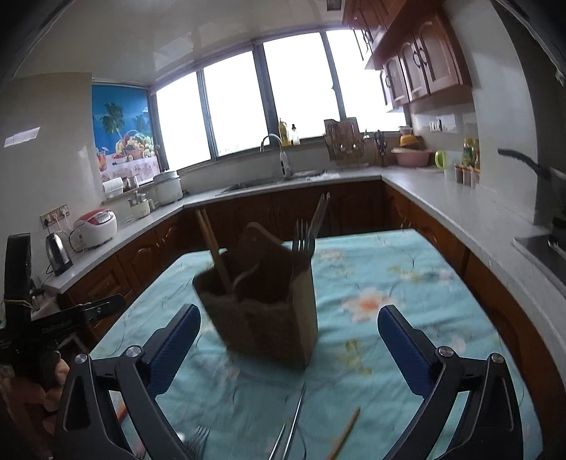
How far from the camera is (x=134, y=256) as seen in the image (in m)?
0.99

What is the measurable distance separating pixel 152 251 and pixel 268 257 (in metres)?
1.20

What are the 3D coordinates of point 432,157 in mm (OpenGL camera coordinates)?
(1171, 685, -1378)

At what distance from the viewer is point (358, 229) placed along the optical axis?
1.47 metres

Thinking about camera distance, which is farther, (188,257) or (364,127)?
(364,127)

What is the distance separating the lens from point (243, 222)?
1.58 metres

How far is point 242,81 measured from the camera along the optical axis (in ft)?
5.41

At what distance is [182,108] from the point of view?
5.850ft

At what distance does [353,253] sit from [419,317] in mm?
232

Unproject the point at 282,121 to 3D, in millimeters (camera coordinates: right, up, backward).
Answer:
(-38, 1067, -1723)

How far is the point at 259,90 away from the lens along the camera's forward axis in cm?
168.7

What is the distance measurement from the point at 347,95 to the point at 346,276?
1.97 meters

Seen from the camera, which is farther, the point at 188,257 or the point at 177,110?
the point at 177,110

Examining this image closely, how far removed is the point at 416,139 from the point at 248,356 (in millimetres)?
2018

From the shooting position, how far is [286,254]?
252 mm

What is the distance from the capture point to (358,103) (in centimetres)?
168.2

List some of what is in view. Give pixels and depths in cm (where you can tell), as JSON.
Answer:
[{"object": "utensil holder", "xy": [265, 295], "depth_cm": 27.0}, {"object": "single chopstick", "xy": [345, 433]}]
